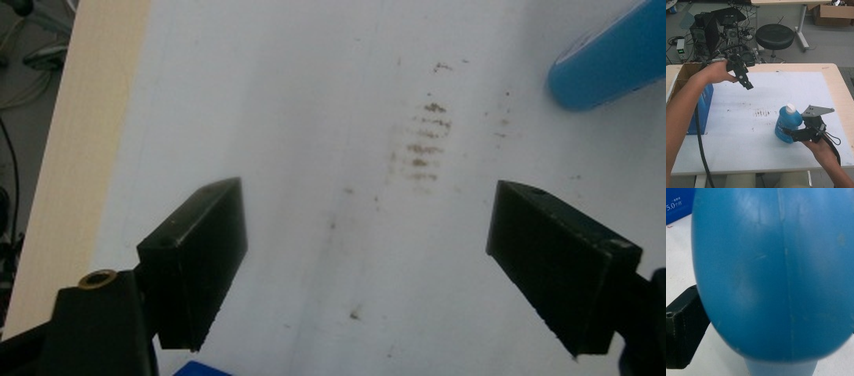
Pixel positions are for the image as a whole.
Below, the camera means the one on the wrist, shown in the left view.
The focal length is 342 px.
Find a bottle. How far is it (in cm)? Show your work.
Location: (604, 63)
Endpoints: (601, 32), (627, 92)
Apparent size = √((627 - 601)² + (92 - 32)²) = 65 px
Actual size ≈ 4.0 cm
Depth = focal length × actual size / apparent size = 342 × 4.0 / 65 = 21.0 cm
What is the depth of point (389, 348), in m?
0.274
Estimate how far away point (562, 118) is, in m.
0.258
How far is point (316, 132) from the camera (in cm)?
28.2
